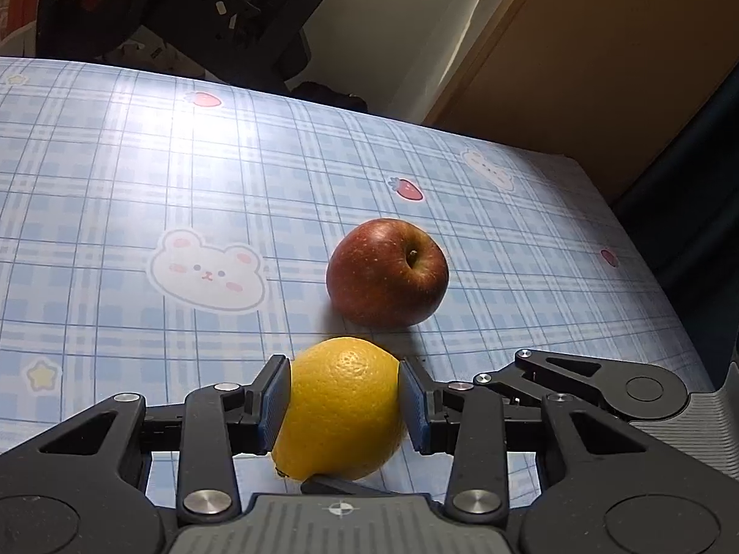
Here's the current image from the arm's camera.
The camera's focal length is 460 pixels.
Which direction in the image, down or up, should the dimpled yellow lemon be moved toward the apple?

Up.

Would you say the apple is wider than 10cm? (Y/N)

N.

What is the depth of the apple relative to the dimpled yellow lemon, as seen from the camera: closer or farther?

Farther.

